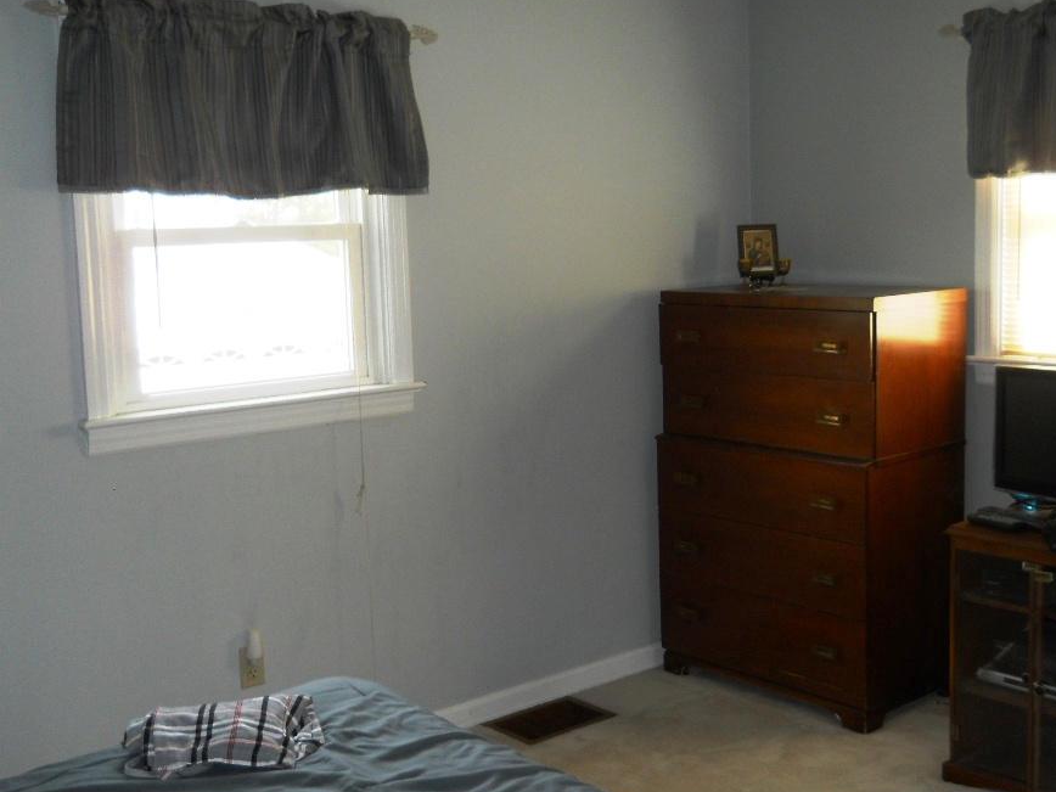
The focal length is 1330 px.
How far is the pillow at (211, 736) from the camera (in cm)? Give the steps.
Opposite edges: (121, 750), (322, 724)
Physical size: about 38.8 cm
Size in pixels = sqrt((322 - 121)^2 + (750 - 724)^2) = 203 px
Distance = focal length * physical size / size in pixels = 1330 * 38.8 / 203 = 254.2 cm
